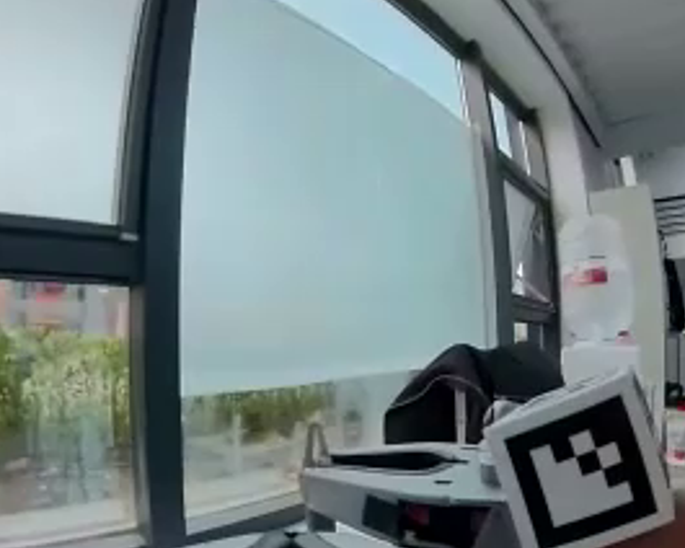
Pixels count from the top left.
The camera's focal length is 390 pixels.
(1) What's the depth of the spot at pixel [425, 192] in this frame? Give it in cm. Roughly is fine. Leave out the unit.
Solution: 166
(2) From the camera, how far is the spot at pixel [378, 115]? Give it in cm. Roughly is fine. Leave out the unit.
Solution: 150
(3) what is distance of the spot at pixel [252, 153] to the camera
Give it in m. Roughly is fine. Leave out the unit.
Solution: 1.05
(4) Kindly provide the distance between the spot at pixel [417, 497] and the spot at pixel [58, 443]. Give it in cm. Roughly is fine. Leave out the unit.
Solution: 79
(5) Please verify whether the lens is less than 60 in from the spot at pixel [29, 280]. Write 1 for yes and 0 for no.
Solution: 1
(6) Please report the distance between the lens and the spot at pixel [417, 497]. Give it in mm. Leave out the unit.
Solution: 167
